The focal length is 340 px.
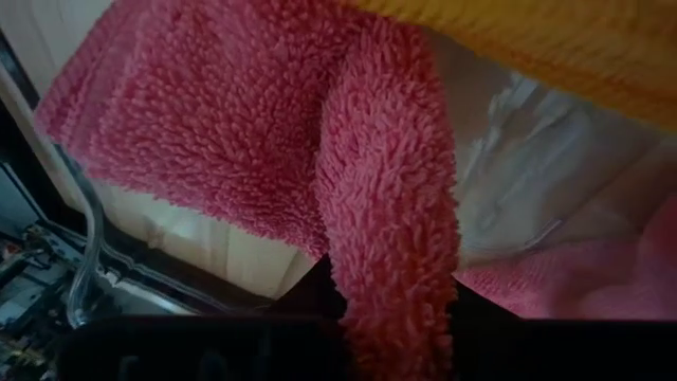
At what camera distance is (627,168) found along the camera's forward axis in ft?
0.377

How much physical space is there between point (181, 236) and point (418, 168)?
25.1 cm

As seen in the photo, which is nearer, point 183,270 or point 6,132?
point 6,132

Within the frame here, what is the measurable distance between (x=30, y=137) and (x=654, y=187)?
1.188ft

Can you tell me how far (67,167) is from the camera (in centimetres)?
26.1

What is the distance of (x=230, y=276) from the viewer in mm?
297

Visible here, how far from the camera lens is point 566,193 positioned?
0.129 metres

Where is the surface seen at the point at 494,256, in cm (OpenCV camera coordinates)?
(7.5, 3.1, 16.6)

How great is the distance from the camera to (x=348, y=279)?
0.070 meters

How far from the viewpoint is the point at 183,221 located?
0.254 metres

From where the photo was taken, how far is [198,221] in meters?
0.246

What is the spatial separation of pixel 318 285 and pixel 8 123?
0.296 metres

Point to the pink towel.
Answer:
(391, 201)

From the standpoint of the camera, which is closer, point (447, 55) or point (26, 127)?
point (447, 55)

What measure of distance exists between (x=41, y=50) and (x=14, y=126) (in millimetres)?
106

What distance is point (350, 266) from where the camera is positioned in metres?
0.070

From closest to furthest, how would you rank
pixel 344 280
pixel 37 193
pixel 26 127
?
pixel 344 280, pixel 26 127, pixel 37 193

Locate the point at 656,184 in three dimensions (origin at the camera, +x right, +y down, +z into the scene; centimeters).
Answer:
(10.7, -0.3, 11.5)
